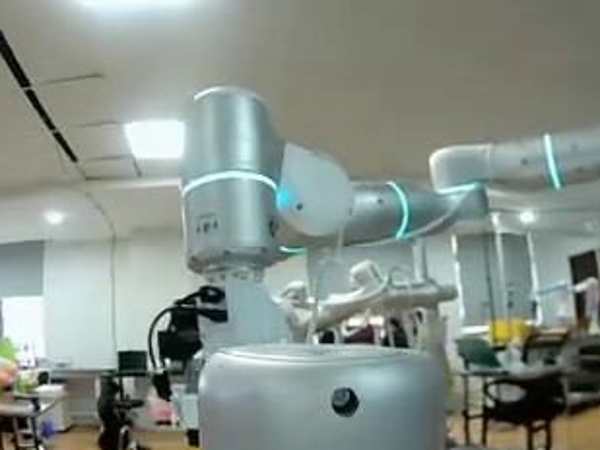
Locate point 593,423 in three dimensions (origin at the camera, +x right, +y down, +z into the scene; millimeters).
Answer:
(2563, 1639, 2595)

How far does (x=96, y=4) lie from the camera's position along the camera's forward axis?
161.8cm

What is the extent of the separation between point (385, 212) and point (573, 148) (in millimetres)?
354

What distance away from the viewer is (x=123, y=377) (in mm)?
3791

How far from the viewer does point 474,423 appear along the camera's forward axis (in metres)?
2.776

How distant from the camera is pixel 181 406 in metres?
0.337

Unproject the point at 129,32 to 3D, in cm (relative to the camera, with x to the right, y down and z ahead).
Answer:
(-94.5, -110.3, 197.0)

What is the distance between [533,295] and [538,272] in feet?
1.140

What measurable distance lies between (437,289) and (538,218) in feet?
11.722

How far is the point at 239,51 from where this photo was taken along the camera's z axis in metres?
2.324

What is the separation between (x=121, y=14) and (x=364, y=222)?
6.486 ft

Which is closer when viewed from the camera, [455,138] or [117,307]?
[455,138]

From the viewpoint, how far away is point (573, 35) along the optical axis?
6.528ft

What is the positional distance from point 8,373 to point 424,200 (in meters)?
2.038

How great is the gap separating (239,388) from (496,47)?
2.790m

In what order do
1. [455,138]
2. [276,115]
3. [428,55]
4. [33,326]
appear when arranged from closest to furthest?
[428,55], [276,115], [455,138], [33,326]

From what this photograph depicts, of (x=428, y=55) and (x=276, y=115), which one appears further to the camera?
(x=276, y=115)

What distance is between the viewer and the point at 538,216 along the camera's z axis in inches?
182.65

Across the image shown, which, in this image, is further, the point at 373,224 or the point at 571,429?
the point at 571,429

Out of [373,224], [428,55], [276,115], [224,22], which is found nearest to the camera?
[373,224]

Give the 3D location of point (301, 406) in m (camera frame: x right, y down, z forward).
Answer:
(0.000, 0.030, 0.063)

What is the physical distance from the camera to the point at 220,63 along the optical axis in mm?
2404

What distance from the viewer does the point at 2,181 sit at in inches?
128.78
